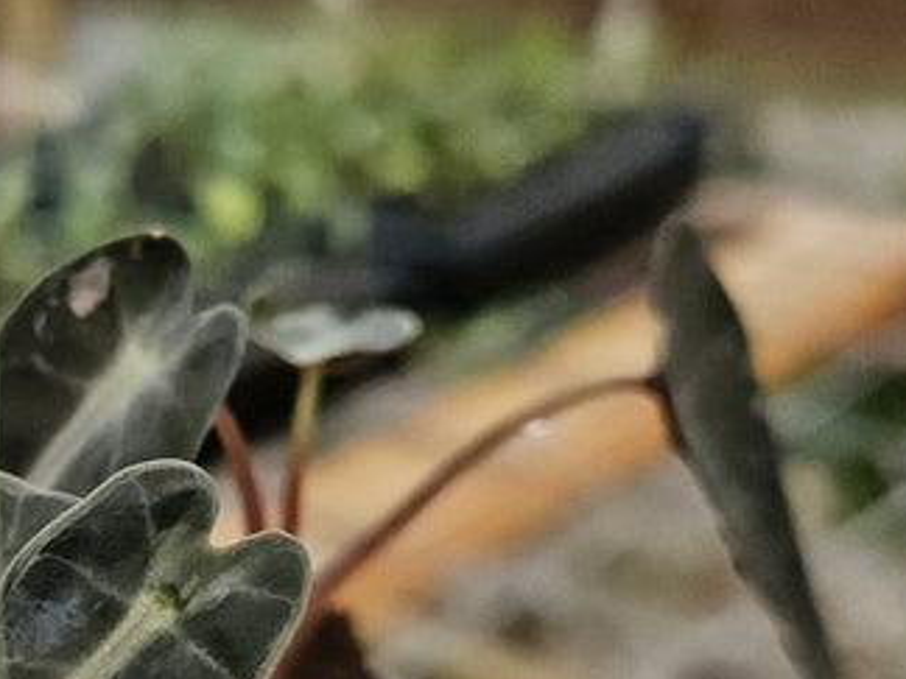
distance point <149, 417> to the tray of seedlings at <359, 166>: 0.99 metres.
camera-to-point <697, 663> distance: 1.36 metres.
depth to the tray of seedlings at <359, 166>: 1.79 metres.
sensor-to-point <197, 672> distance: 0.76 metres.
